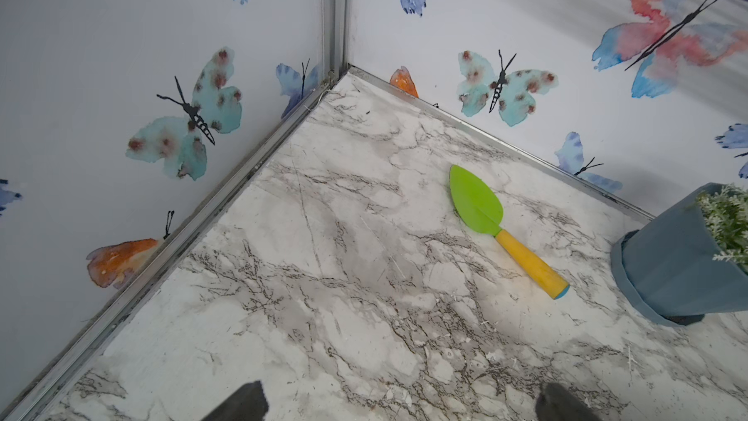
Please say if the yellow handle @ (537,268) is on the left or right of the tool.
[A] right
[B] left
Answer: A
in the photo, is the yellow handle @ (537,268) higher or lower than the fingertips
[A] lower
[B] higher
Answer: B
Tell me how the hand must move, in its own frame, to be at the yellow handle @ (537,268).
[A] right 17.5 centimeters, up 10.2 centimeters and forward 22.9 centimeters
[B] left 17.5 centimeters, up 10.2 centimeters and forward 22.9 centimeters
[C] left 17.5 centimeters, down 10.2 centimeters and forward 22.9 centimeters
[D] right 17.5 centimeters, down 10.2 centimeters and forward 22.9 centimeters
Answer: D
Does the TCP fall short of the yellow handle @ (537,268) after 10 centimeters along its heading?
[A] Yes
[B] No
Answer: A
